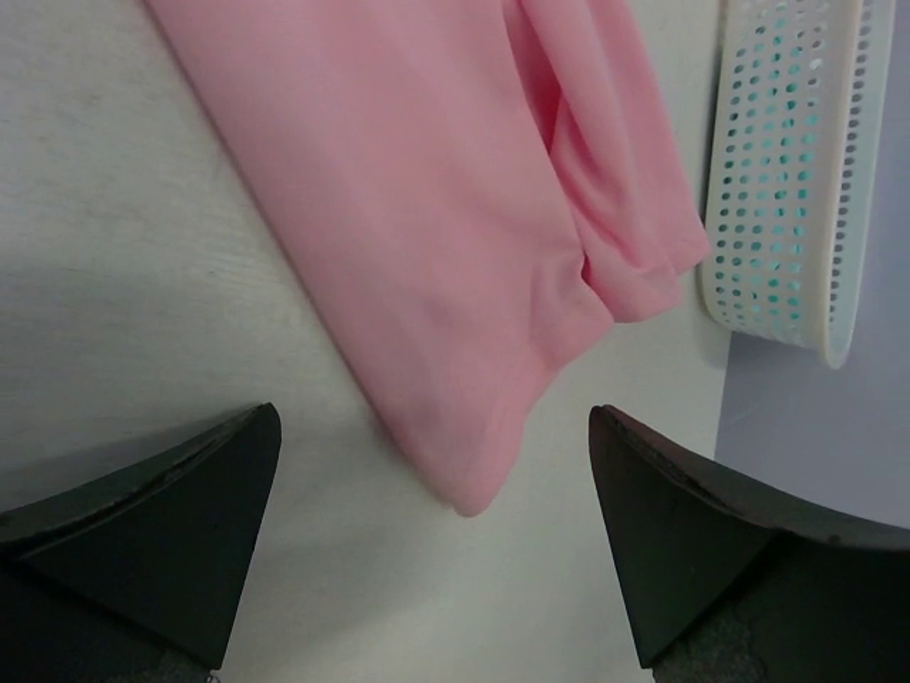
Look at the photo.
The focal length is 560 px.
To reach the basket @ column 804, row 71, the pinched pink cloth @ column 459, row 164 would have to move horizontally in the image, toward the right.
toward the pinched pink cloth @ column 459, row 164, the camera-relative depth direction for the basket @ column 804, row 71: closer
